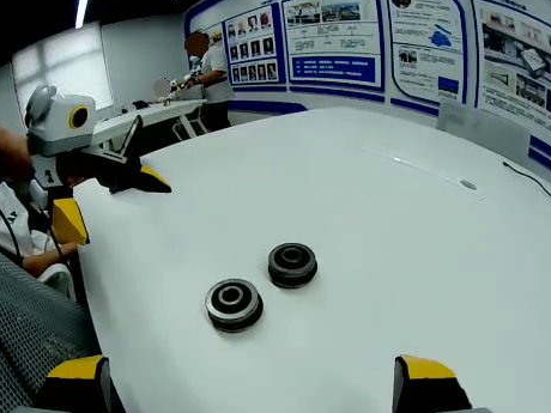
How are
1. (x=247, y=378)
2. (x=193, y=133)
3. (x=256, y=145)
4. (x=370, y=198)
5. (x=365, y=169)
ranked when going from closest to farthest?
(x=247, y=378) < (x=370, y=198) < (x=365, y=169) < (x=256, y=145) < (x=193, y=133)

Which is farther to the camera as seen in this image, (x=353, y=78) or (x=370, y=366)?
(x=353, y=78)

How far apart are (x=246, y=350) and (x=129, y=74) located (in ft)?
14.839

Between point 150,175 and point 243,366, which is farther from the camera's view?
point 150,175

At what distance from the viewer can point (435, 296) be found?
18.9cm

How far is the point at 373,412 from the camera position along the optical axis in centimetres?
11.0

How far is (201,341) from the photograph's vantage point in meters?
0.162

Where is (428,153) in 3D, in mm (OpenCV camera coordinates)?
(385, -144, 552)

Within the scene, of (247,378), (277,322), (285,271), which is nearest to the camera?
(247,378)

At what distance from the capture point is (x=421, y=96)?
68.66 inches

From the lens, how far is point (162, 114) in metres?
1.763

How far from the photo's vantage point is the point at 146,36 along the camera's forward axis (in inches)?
126.30

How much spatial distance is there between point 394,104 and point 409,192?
6.637 feet

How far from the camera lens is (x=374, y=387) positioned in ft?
0.414

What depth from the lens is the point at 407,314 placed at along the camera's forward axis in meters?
0.176

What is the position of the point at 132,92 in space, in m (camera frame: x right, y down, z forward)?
(-2.256, -1.966, 3.405)

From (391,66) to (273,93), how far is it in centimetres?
150.3

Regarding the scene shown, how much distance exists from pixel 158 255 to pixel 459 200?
0.452 metres

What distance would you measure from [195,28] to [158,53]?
0.755 meters

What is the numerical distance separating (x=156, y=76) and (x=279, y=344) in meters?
4.561

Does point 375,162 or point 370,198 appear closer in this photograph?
point 370,198

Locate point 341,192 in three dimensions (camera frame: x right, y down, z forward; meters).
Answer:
(0.096, -0.022, 0.360)

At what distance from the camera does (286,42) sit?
2425 mm
